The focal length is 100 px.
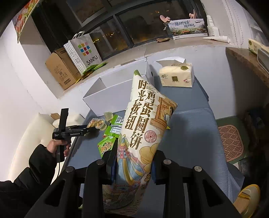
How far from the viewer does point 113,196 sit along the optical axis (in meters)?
0.076

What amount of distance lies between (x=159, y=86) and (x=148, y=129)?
0.401m

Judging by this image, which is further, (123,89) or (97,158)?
(123,89)

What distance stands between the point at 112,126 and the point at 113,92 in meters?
0.129

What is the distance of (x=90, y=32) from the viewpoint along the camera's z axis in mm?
781

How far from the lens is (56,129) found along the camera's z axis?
0.300m

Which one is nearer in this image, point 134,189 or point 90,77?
point 134,189

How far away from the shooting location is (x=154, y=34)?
0.747 metres

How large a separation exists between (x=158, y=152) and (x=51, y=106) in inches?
53.23

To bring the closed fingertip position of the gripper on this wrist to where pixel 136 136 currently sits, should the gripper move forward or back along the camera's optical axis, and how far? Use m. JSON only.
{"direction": "back", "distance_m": 0.046}

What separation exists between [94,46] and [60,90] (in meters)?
0.601

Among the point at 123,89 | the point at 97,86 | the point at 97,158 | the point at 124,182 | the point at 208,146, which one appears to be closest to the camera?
the point at 124,182

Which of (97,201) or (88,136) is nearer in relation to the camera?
(97,201)

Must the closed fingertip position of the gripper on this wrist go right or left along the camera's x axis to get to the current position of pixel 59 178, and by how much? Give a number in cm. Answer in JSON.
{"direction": "left", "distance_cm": 5.3}

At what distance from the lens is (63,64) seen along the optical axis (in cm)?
68.6

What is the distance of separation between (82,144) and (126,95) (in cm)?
27.0

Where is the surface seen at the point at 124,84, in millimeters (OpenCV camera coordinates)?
(-27, -107, 334)

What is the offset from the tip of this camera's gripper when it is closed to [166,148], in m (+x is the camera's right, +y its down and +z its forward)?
(0.085, 0.048, 0.117)

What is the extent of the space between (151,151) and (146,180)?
30 millimetres

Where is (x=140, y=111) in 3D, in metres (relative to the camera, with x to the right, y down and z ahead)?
(0.007, -0.004, 0.089)

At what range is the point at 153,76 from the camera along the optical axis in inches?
18.93

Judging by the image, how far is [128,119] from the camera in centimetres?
9.1

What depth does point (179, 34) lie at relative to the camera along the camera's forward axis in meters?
0.518

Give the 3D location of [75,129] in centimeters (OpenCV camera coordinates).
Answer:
(-20.8, 5.0, 33.4)

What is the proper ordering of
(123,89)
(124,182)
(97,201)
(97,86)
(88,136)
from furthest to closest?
(97,86) → (88,136) → (123,89) → (124,182) → (97,201)

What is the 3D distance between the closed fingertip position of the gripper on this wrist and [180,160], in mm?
153

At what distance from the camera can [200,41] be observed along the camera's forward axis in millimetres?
377
